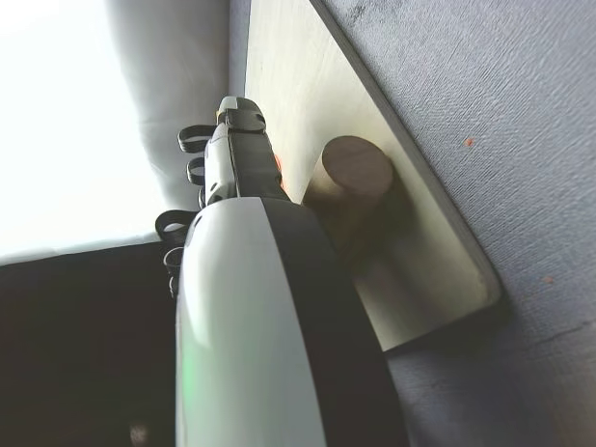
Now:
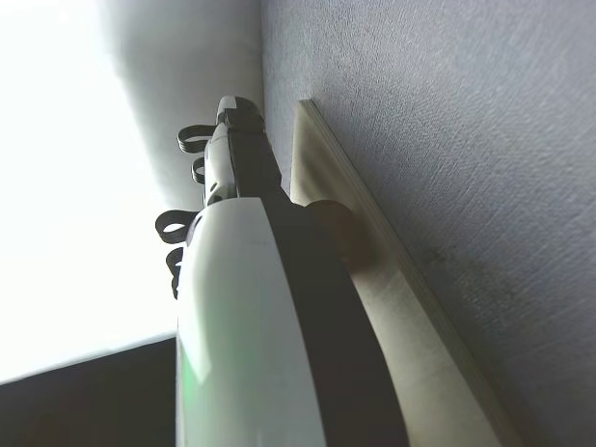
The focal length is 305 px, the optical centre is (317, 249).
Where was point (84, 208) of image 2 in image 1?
[34, 61]
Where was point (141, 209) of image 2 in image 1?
[95, 74]
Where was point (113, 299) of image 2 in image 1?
[58, 188]
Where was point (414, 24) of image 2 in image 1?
out of view
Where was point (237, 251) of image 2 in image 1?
moved
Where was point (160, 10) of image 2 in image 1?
out of view
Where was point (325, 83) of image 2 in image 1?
out of view
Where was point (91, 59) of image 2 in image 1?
out of view
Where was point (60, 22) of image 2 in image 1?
out of view
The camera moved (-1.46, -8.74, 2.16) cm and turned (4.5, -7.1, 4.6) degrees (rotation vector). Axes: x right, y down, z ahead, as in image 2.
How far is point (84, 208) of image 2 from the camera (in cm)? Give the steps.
Match in image 1: (34, 61)
Lens distortion: too large to triangulate
Depth by eye ≈ 27.3 cm
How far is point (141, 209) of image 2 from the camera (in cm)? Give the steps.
Match in image 1: (95, 74)
Lens distortion: too large to triangulate
Depth by eye ≈ 29.3 cm
